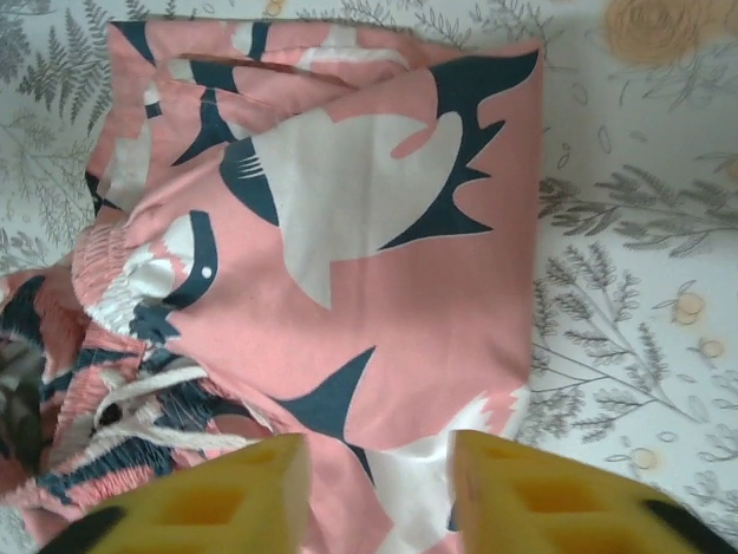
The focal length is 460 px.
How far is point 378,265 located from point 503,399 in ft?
0.23

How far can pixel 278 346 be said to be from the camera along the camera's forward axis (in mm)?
158

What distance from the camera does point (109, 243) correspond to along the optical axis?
0.19 metres

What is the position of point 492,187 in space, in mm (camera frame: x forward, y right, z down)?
(167, 45, -33)

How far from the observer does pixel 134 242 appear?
0.588 feet

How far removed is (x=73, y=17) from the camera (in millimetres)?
320

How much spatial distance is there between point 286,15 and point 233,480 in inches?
10.49

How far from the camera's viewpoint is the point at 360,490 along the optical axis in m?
0.18

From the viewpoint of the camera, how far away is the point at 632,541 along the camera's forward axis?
5.8 centimetres

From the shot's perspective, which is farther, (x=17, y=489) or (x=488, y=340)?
(x=17, y=489)

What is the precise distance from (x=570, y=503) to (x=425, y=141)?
0.409ft

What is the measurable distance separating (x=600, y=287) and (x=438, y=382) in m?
0.10

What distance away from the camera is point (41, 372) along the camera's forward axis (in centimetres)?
22.4

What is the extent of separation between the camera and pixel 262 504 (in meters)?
0.07

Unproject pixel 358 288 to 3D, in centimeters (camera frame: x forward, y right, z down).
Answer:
(15.6, -0.4, 0.4)

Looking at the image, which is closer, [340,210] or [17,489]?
[340,210]

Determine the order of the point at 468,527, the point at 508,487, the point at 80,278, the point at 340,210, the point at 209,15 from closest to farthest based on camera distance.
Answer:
the point at 508,487 < the point at 468,527 < the point at 340,210 < the point at 80,278 < the point at 209,15

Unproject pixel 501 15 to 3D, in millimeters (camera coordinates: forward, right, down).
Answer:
(224, 65, -128)

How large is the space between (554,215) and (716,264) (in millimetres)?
68

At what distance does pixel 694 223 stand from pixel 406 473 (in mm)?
160

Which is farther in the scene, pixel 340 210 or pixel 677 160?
pixel 677 160

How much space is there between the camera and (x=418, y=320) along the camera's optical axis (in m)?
0.16

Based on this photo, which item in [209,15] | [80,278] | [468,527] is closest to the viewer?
[468,527]
